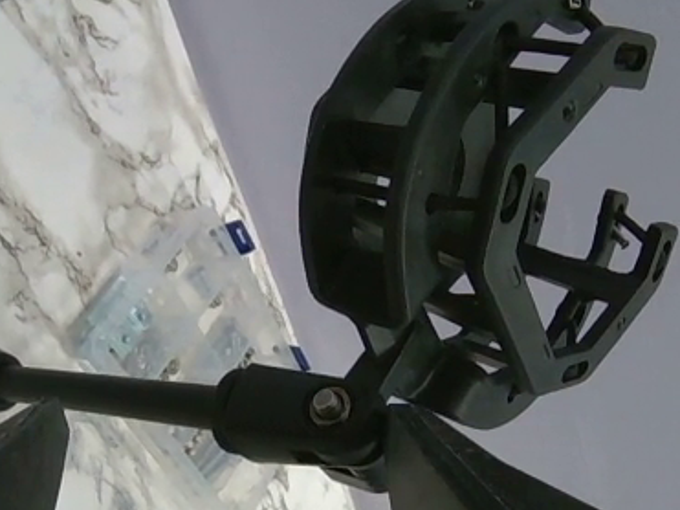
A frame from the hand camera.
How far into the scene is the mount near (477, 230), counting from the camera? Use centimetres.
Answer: Around 13.9cm
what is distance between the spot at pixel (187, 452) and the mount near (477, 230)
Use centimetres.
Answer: Around 40.9cm
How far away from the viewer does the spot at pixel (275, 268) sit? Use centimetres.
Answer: Around 60.5cm
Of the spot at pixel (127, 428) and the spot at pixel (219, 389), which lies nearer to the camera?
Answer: The spot at pixel (219, 389)
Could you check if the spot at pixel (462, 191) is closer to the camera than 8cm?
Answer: No
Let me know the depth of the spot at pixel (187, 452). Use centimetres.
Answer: Around 49.7cm
